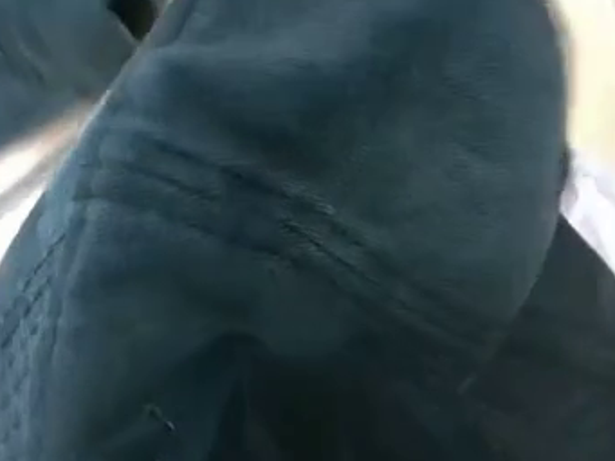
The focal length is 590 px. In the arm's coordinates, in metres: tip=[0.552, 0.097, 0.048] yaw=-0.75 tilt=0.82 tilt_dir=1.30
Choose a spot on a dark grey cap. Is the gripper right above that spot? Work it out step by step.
Dark grey cap: pixel (303, 240)
Where the gripper would land: (313, 363)
Offset right in the image ≈ -0.002 m
Offset up in the image ≈ 0.027 m
Image right, in the arm's axes = (cos(yaw), sin(yaw)) = (cos(-0.75), sin(-0.75)) = (0.732, -0.682)
Image up, in the arm's axes = (-sin(yaw), cos(yaw)) = (0.682, 0.732)
Move = offset right × image right + offset up × image up = -0.002 × (0.732, -0.682) + 0.027 × (0.682, 0.732) = (0.017, 0.021) m
New position = tip + move = (0.552, 0.097) + (0.017, 0.021) = (0.569, 0.118) m
Length of the move = √(0.017² + 0.021²) = 0.027 m
Lined up (within 0.02 m)? 0.027 ≥ 0.02, so no
